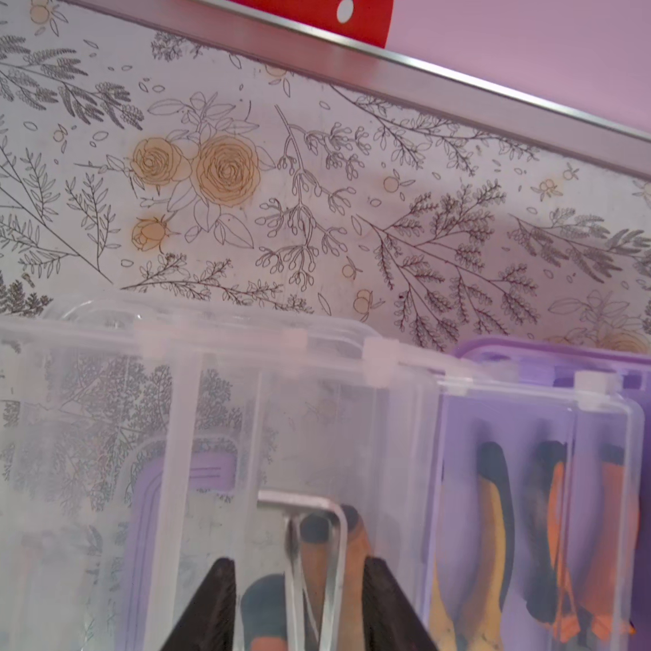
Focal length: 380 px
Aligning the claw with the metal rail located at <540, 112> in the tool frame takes 15.4 cm right and 11.0 cm up.
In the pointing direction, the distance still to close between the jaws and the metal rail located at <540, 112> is 21.7 cm.
